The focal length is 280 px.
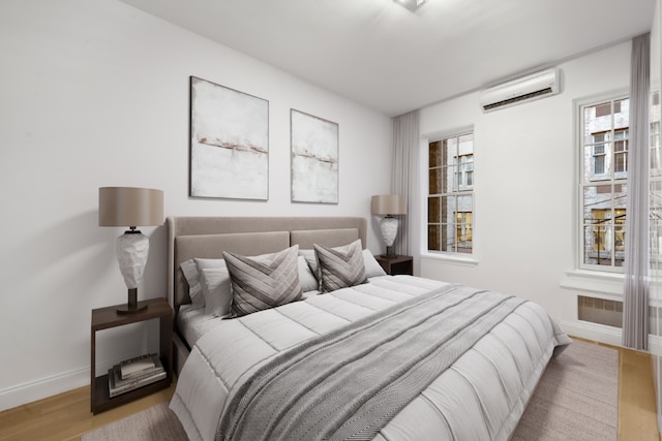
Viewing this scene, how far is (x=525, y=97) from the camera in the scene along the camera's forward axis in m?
3.10

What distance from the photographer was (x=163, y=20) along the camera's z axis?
2.30m

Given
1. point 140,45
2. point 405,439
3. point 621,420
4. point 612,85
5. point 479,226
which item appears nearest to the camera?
point 405,439

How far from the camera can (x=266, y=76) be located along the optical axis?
2.94 metres

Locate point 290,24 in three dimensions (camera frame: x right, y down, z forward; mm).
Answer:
(-344, -1653, 2334)

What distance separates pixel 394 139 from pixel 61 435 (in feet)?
15.0

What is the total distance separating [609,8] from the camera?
84.2 inches

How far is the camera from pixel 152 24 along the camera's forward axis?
2244 mm

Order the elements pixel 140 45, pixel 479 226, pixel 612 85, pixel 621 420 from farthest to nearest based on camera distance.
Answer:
pixel 479 226
pixel 612 85
pixel 140 45
pixel 621 420

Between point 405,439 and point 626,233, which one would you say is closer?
point 405,439

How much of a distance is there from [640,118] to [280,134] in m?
3.32

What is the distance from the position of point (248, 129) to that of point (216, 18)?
910 mm

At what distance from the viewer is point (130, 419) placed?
1652mm

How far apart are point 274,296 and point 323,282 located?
1.95 ft

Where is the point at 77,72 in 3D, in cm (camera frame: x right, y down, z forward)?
(-178, -104, 194)

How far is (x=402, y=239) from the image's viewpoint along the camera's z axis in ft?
14.0

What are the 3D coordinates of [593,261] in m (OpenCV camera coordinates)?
(2.72, 0.43, 2.88)

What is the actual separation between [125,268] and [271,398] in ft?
4.85

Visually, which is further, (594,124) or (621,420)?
(594,124)

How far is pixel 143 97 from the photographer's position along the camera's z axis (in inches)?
86.7

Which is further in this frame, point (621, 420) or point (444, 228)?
point (444, 228)

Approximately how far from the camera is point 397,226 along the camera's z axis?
4098 mm

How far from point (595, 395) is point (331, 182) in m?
2.98
